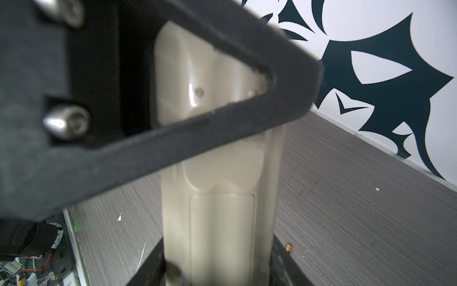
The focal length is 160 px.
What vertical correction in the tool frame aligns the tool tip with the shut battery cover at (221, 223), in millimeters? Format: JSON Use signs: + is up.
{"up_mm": 36}
